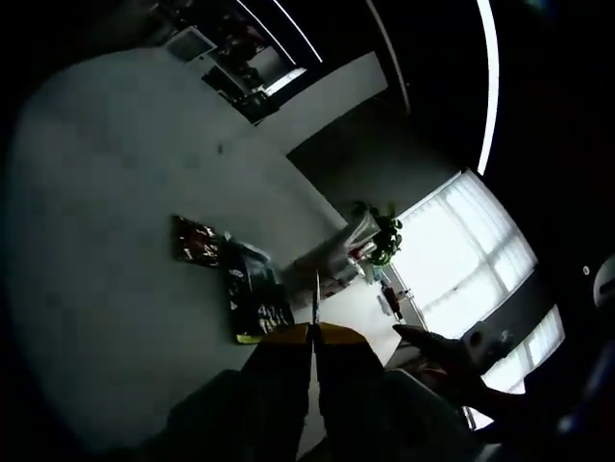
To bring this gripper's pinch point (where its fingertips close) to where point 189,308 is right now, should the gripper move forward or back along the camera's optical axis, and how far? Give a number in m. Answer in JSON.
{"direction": "forward", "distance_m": 0.037}

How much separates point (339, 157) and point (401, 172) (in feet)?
3.56

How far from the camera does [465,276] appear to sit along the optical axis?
189.1cm

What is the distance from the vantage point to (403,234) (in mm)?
2513

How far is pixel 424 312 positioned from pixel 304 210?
216.3cm

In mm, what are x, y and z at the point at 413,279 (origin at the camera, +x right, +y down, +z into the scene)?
(1278, 601, 2255)

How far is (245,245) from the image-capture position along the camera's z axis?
1.009ft

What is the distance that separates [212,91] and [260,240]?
0.77 m

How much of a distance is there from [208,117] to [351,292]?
2.371 ft

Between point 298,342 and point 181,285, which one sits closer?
point 298,342

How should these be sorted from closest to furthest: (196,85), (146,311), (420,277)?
(146,311) → (196,85) → (420,277)

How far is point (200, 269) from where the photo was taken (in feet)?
0.67

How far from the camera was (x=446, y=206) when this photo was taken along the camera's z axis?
7.538 ft

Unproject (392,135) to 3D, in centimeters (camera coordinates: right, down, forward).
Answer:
(137.8, -162.5, 297.0)

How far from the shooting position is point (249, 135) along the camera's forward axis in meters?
0.74

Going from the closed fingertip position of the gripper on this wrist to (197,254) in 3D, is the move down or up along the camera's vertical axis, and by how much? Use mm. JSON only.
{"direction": "up", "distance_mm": 23}

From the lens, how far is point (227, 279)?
0.752 ft

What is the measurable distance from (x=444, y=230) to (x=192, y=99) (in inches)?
109.15

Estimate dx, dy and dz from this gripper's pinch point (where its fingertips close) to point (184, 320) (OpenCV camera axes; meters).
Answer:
(-0.114, 0.032, 0.023)

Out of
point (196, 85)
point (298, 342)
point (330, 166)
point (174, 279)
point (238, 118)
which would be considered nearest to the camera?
point (298, 342)

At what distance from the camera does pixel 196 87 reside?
51.8 cm

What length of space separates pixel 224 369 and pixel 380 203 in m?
2.83

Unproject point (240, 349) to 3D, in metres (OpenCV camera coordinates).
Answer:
(-0.075, 0.126, 0.181)

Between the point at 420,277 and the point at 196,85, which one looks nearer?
the point at 196,85

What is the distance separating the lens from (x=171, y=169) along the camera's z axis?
0.24 meters

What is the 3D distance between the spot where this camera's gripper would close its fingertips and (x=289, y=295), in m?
0.22

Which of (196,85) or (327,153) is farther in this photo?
(327,153)
